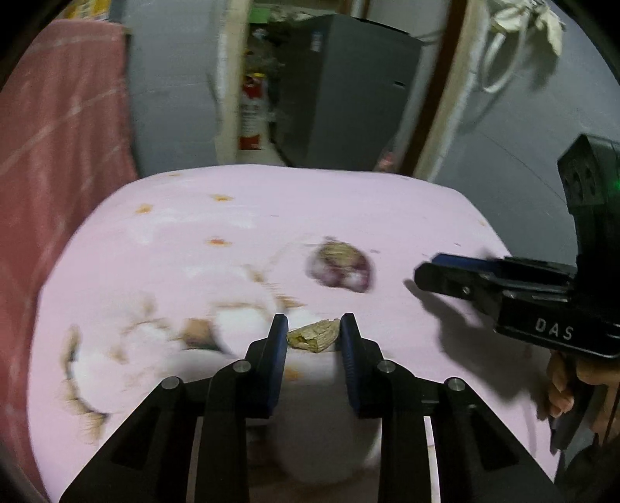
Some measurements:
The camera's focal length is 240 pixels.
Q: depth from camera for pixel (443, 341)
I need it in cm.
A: 11.8 centimetres.
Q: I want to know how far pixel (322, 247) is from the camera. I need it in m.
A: 0.155 metres.
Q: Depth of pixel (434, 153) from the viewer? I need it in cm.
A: 71.4 centimetres.
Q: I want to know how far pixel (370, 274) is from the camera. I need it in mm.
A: 149 millimetres.
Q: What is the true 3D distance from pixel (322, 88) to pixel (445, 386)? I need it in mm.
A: 969 millimetres.
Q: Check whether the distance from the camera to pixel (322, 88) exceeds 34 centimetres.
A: Yes.
